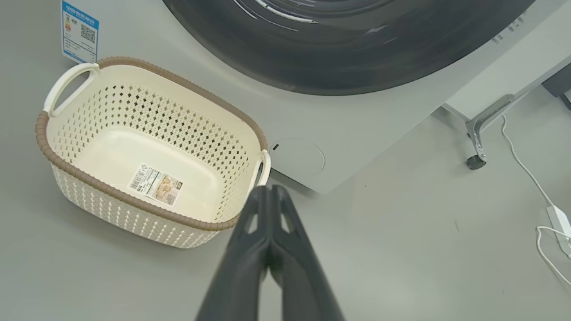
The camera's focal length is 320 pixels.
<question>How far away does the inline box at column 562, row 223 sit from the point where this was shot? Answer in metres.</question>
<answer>1.3</answer>
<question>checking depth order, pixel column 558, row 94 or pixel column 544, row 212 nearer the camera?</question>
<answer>pixel column 544, row 212</answer>
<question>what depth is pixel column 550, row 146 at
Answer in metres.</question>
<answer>1.9</answer>
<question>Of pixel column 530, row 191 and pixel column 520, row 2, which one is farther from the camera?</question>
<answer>pixel column 530, row 191</answer>
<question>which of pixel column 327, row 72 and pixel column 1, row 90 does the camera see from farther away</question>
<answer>pixel column 1, row 90</answer>
